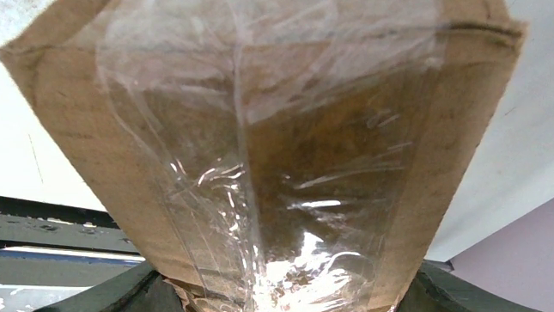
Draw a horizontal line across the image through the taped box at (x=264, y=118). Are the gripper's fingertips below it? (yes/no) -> yes
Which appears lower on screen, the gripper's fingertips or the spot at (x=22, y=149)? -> the gripper's fingertips
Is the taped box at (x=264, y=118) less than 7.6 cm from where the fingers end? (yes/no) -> no
